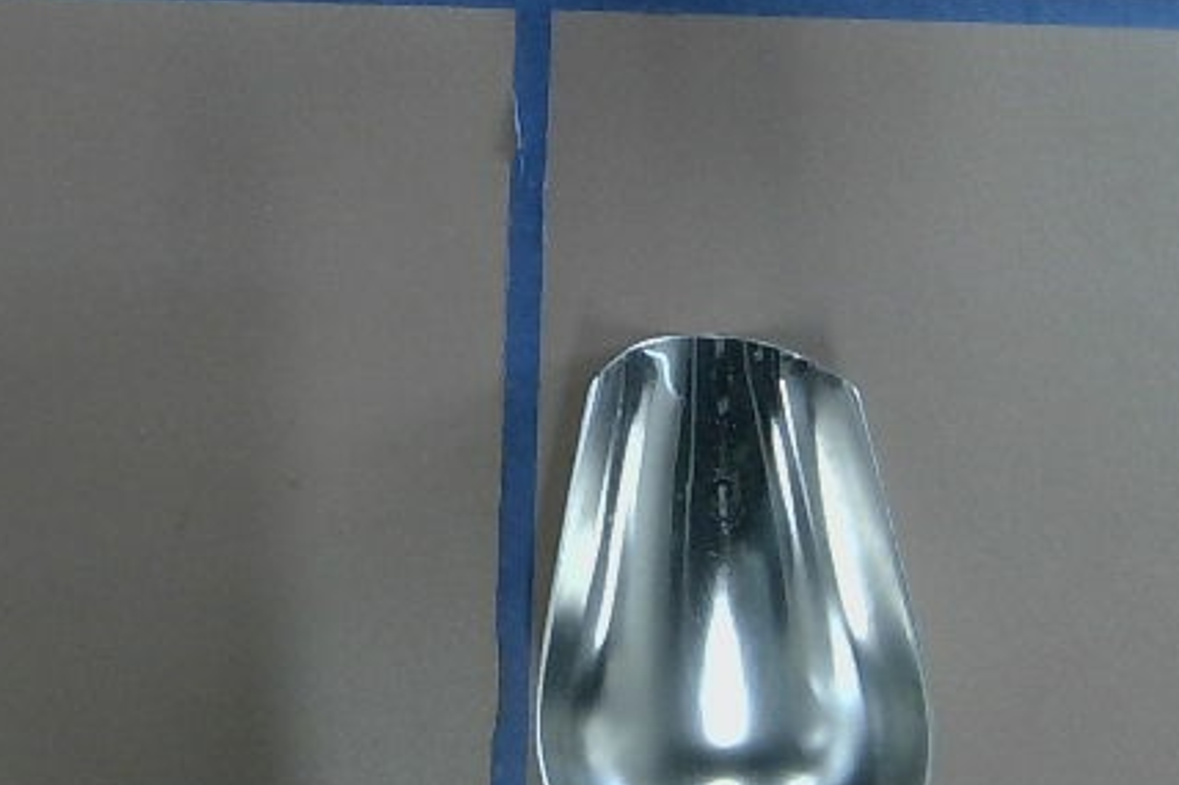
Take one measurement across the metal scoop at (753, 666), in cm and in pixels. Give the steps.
Real span ~ 10.2 cm
Opposite edges: (538, 666), (924, 666)
Span in the image = 924 - 538 = 386 px
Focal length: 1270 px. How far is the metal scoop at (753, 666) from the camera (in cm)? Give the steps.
Depth = focal length * real span / span in the image = 1270 * 10.2 / 386 = 33.6 cm
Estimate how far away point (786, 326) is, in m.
0.35
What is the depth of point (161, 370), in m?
0.35
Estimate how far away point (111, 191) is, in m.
0.35
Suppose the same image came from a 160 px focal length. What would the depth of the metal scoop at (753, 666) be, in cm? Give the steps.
Depth = focal length * real span / span in the image = 160 * 10.2 / 386 = 4.2 cm
